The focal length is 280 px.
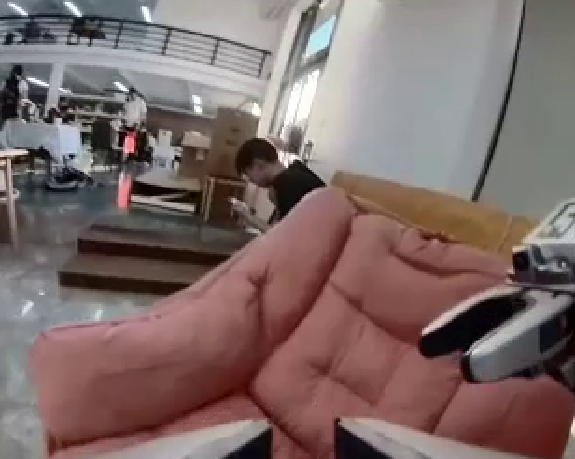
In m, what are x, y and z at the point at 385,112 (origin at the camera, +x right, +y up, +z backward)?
(0.712, 0.885, -1.999)

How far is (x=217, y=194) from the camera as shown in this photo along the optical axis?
2412mm

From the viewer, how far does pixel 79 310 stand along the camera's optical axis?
48.78 inches

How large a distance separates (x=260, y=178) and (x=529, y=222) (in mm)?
1183

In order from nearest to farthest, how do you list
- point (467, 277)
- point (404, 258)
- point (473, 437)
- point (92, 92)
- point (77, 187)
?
point (473, 437) < point (467, 277) < point (404, 258) < point (77, 187) < point (92, 92)

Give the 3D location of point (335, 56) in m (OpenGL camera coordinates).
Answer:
(0.523, 2.011, -3.061)

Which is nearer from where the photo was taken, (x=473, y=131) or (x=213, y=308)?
(x=213, y=308)

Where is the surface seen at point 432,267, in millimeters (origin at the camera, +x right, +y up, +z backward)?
(270, -65, -482)

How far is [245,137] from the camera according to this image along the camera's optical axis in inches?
102.82

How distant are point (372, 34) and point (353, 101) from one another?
2.287 feet

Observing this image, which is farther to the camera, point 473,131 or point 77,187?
point 77,187

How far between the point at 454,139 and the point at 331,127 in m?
1.581

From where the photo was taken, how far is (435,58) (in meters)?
1.596

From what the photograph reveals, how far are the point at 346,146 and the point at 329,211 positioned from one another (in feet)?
6.541

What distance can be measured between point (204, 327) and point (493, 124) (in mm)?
1676

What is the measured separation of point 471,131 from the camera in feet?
4.266

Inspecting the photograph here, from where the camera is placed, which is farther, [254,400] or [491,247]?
[491,247]

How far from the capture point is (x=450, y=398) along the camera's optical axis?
0.351 m

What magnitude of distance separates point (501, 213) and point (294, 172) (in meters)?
0.932

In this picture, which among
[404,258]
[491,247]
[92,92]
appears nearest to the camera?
[404,258]

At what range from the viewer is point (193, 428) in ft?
1.205

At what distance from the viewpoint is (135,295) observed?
4.905 ft

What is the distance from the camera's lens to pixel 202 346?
425mm
